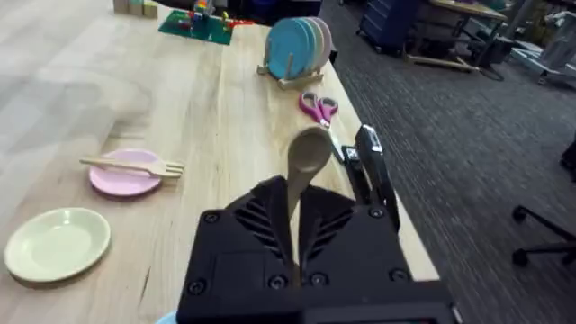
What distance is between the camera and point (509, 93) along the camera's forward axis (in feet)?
11.808

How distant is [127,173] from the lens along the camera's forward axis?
0.389 meters

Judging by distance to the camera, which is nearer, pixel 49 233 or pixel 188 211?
pixel 49 233

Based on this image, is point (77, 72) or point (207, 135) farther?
point (77, 72)

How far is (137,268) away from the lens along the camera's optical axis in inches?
12.09

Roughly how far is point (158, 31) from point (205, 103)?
0.992 ft

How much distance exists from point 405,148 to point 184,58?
1.833 metres

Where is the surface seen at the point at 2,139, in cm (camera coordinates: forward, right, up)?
(39.0, -34.3, 2.1)

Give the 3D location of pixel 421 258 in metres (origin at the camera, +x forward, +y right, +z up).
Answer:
(0.394, 0.155, -0.122)

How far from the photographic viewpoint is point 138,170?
1.262ft

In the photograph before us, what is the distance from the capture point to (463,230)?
170.9 cm

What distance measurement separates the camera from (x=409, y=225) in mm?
433

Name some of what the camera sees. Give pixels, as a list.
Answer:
- wooden spoon (304, 175)

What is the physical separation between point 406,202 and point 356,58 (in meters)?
2.010

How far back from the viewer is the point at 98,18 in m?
0.718

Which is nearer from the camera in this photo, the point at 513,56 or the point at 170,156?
the point at 170,156

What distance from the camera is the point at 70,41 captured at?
24.07 inches

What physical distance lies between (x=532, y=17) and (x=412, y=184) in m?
5.201
